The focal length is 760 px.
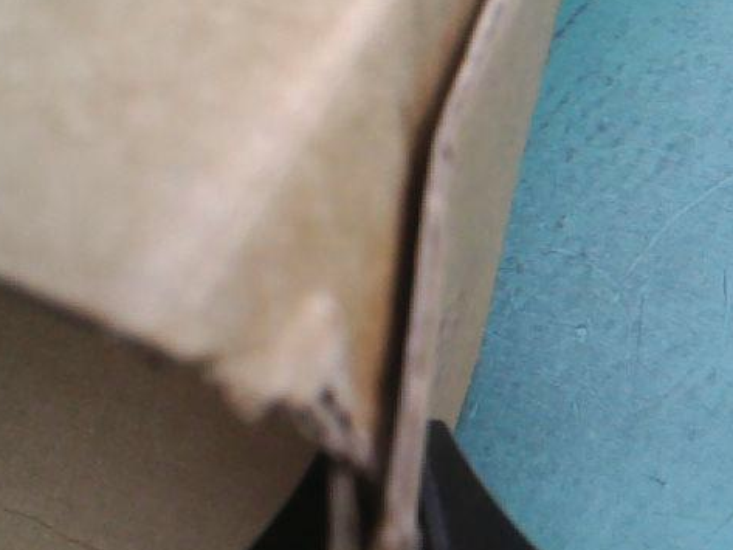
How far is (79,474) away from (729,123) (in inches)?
9.30

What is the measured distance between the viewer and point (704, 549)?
217 millimetres

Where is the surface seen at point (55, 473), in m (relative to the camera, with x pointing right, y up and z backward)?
(-0.090, -0.057, -0.223)

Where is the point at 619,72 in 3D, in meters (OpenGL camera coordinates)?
(0.090, 0.072, -0.273)

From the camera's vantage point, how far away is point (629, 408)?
23.3cm

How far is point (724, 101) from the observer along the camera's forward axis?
26.5cm

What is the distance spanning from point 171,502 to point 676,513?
0.144m

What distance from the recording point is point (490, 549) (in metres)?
0.082

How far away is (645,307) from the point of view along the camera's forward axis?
0.243 m

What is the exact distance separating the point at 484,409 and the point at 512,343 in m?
0.023

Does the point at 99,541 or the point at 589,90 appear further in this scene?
the point at 589,90

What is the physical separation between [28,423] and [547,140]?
18.9 cm

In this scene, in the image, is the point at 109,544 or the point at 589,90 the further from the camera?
the point at 589,90

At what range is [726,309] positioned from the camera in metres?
0.240

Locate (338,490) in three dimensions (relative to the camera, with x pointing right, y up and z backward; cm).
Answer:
(-0.3, -2.7, -9.5)

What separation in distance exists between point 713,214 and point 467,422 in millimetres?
106

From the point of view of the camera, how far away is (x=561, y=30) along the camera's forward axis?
0.282m

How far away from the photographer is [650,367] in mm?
236

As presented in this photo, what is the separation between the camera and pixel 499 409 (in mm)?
237

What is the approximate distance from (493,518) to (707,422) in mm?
165
